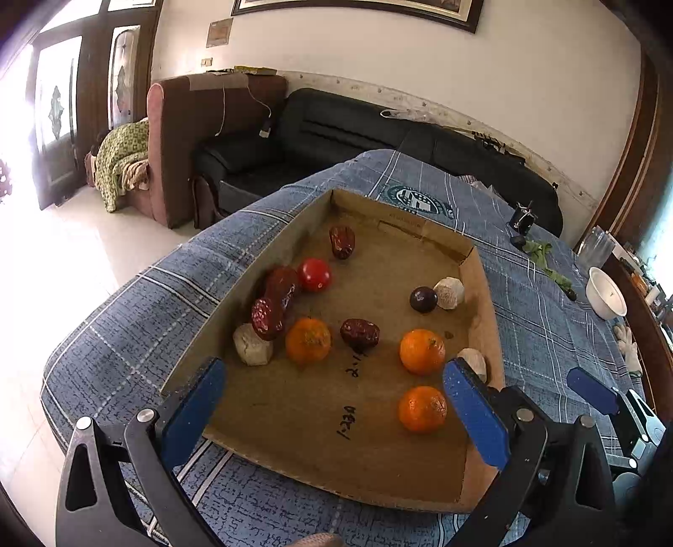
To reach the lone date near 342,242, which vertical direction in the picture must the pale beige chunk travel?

up

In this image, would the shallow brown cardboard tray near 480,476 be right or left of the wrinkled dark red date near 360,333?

right

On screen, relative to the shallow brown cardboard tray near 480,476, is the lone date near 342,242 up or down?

up

